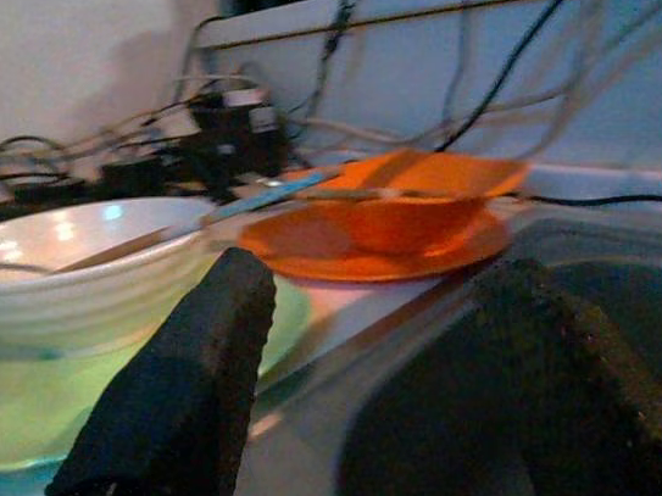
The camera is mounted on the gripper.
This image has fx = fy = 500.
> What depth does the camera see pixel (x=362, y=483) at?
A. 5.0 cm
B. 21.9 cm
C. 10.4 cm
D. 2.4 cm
B
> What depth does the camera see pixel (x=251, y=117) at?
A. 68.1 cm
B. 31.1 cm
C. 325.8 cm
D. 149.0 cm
A
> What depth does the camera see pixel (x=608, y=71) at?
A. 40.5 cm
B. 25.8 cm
A
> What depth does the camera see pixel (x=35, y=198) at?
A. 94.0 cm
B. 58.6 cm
B
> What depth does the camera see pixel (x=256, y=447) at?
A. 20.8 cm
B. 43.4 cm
A
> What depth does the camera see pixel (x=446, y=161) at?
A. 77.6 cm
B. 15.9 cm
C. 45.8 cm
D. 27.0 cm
C
